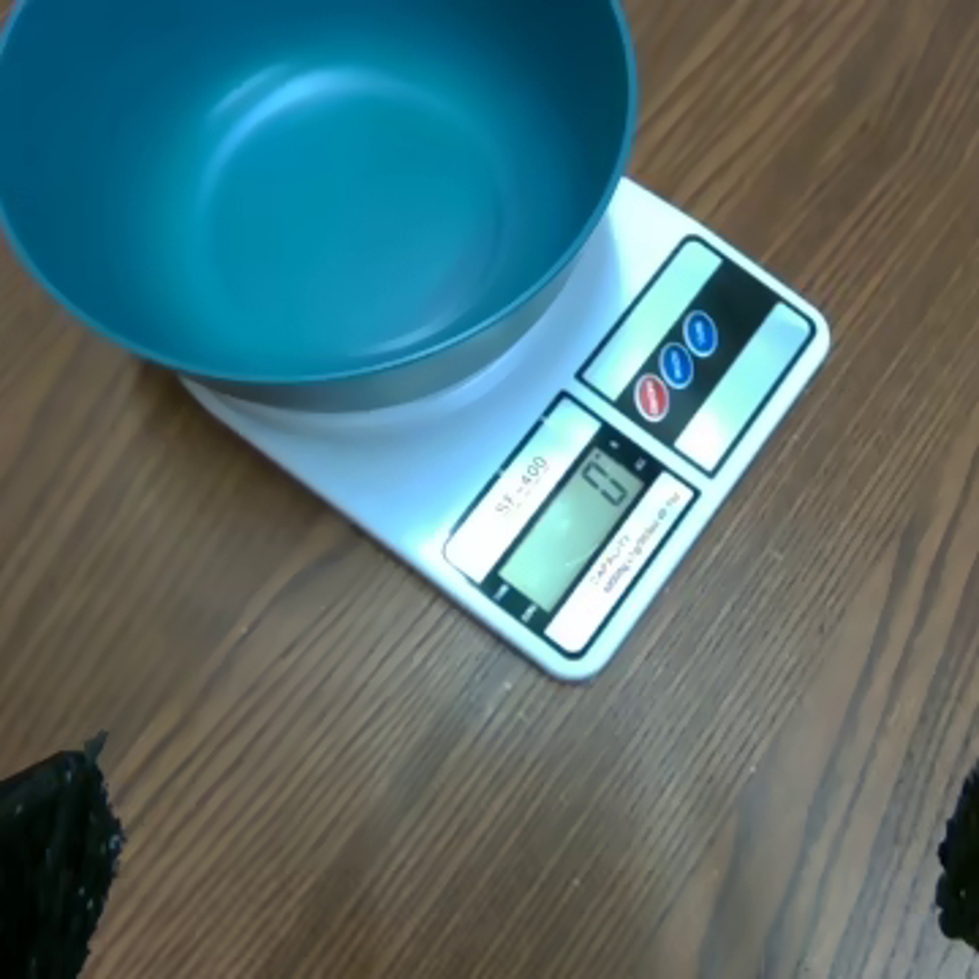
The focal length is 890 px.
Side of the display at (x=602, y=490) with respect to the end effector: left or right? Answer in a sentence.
Relative to the gripper, the display at (x=602, y=490) is on the right.
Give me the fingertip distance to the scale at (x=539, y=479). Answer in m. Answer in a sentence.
The Euclidean distance from the gripper fingertips to the scale at (x=539, y=479) is 0.189 meters.
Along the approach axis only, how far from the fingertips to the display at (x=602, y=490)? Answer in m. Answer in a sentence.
In the pointing direction, the distance still to close between the jaws and the display at (x=602, y=490) is 0.183 meters.
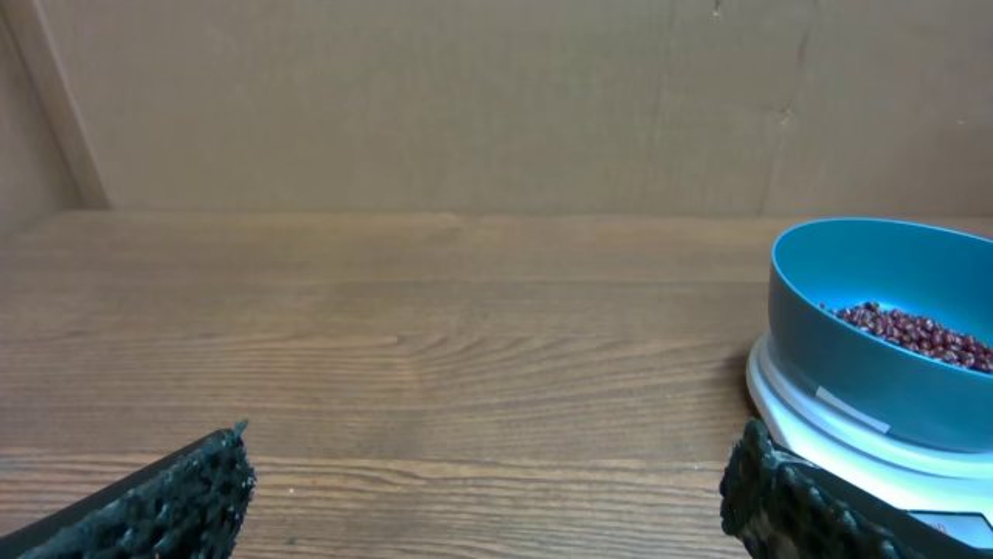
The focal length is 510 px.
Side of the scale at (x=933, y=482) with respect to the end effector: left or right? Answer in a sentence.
Relative to the gripper, the scale at (x=933, y=482) is on the right.
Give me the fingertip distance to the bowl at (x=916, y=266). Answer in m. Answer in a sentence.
The Euclidean distance from the gripper fingertips to the bowl at (x=916, y=266) is 0.375 meters.
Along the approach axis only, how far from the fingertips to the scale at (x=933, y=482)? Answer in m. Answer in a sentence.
In the pointing direction, the distance still to close between the jaws and the scale at (x=933, y=482) is 0.113 meters.
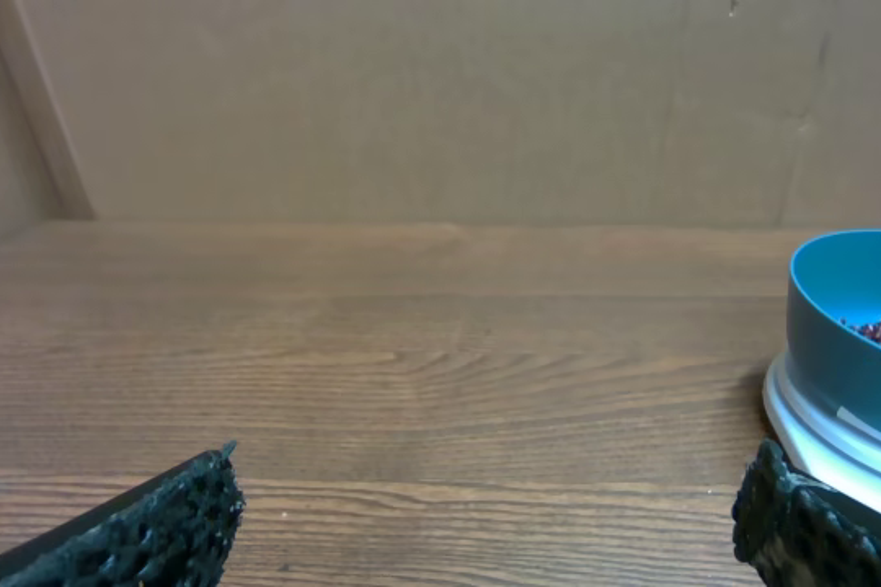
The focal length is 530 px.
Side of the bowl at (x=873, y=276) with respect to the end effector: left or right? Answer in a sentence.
Relative to the gripper, the bowl at (x=873, y=276) is on the right.
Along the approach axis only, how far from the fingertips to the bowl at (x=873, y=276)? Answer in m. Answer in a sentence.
In the pointing direction, the distance still to close between the jaws and the bowl at (x=873, y=276) is 0.248 meters.
